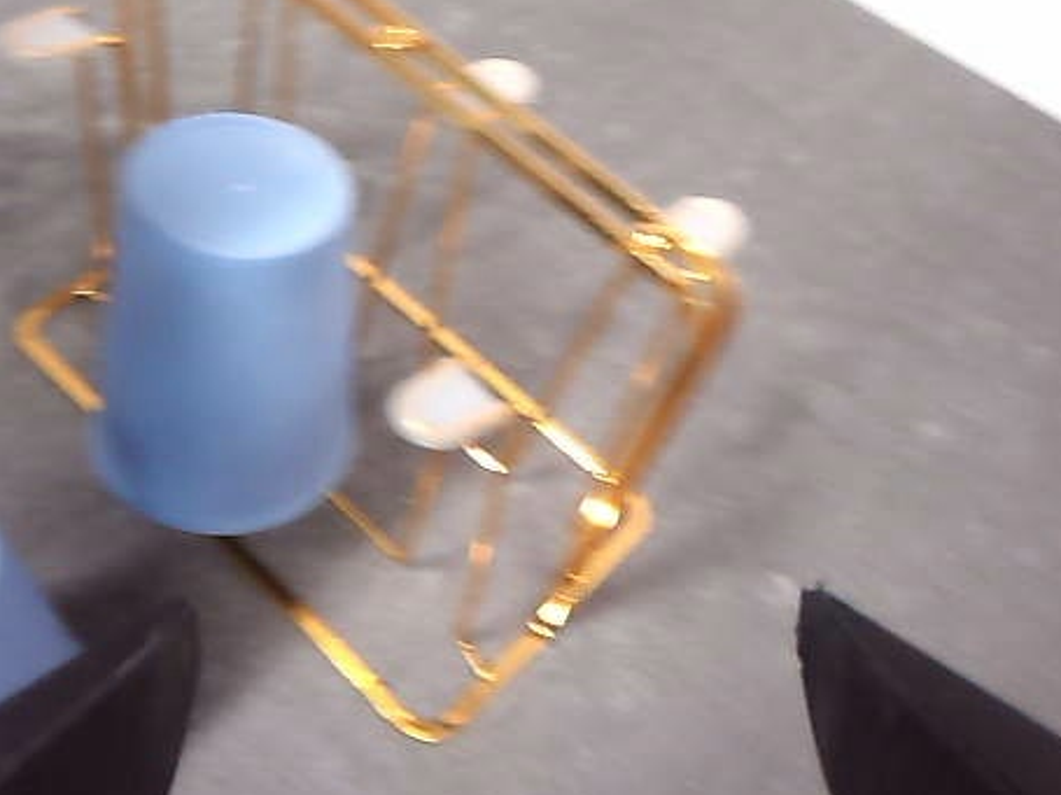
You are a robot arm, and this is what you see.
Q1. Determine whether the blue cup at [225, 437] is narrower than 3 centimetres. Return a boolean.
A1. False

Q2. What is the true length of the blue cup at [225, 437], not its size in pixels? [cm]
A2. Approx. 12.4 centimetres

